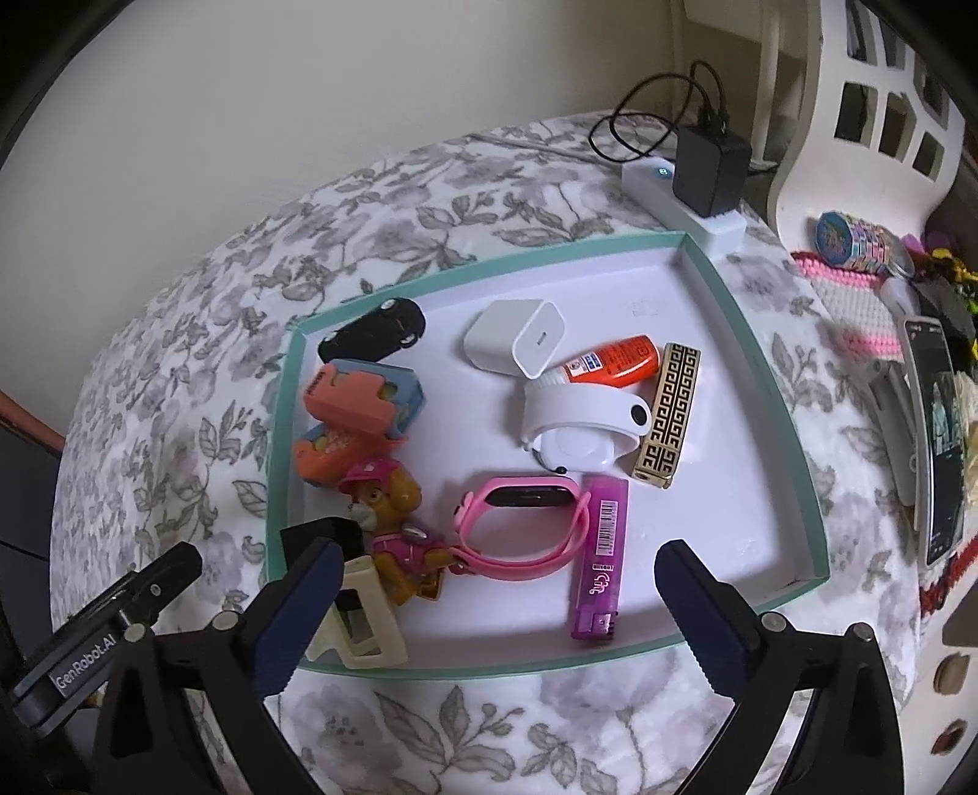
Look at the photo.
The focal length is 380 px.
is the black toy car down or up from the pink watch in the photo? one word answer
up
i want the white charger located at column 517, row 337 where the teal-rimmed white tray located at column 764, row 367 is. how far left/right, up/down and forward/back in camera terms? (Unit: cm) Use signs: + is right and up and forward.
+13.6, -1.2, -1.7
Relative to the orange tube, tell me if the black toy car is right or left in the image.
left
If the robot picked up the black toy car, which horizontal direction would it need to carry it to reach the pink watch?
right
